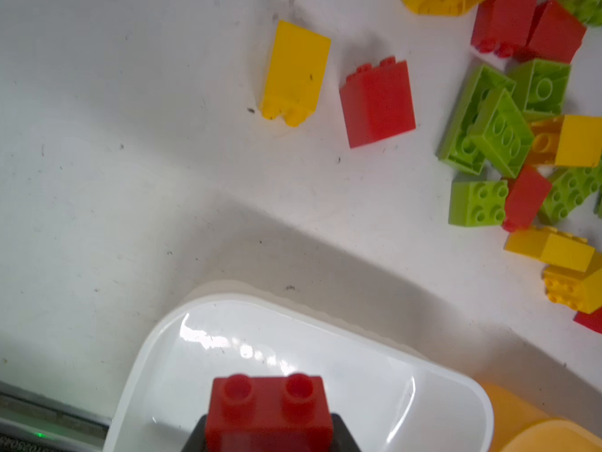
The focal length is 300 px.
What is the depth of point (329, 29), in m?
0.20
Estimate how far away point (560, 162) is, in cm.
21.5
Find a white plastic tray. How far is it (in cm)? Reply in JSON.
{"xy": [416, 412], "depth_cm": 26.3}
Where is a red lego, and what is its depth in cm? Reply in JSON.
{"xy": [377, 91], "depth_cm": 18.4}
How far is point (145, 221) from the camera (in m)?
0.21
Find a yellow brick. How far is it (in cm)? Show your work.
Location: (298, 57)
Endpoints: (268, 69), (322, 81)
Size in pixels = √((322 - 268)² + (81 - 69)²) = 55 px
Real size ≈ 3.2 cm
Distance from the camera = focal length · real size / size in pixels = 300 · 3.2 / 55 = 17.5 cm
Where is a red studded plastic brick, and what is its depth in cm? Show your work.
Location: (506, 12)
Endpoints: (477, 15), (530, 28)
Size in pixels = √((530 - 477)² + (28 - 15)²) = 55 px
Real size ≈ 3.6 cm
Distance from the camera = focal length · real size / size in pixels = 300 · 3.6 / 55 = 19.6 cm
